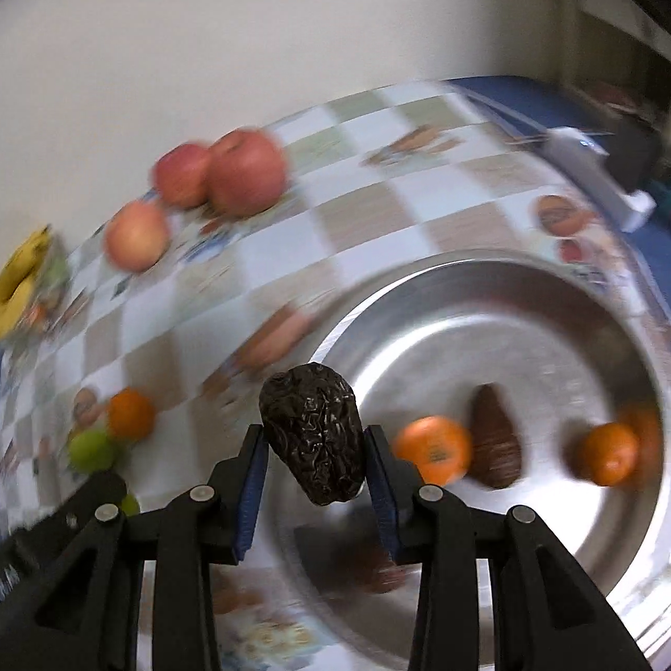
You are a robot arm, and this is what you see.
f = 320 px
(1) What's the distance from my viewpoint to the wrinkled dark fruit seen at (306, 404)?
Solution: Estimated at 10.6 centimeters.
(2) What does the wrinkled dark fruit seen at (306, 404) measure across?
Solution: 3.3 centimeters
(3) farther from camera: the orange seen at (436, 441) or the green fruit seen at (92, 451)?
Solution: The green fruit is further away.
